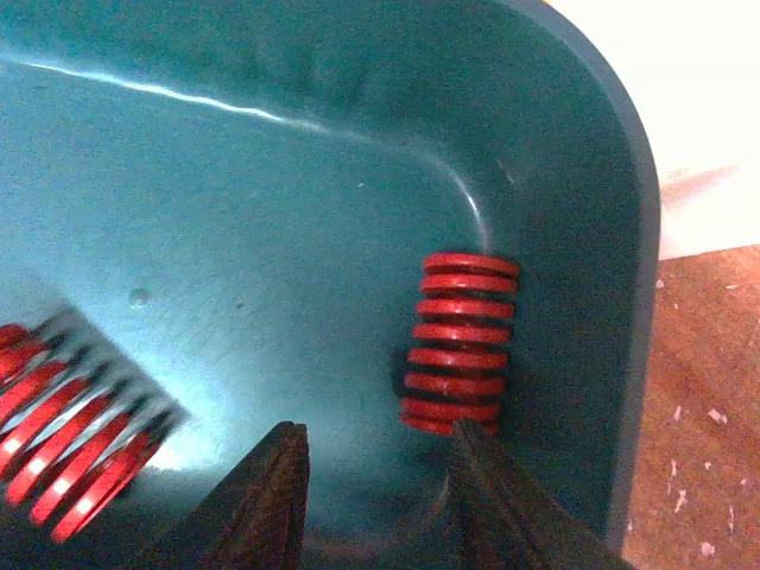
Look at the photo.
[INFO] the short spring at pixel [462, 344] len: 5.3 cm
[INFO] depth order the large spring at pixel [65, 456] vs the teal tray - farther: The teal tray
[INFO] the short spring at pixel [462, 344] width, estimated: 3.0 cm
